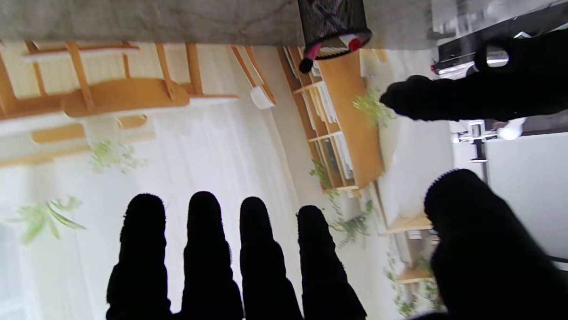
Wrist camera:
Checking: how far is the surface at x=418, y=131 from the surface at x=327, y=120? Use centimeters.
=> 39.3 cm
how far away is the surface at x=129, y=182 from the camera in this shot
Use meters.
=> 0.371 m
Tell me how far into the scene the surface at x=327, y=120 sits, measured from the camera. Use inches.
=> 23.4 in
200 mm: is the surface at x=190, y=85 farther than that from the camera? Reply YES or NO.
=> YES
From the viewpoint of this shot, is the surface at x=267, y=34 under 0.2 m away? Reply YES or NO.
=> NO
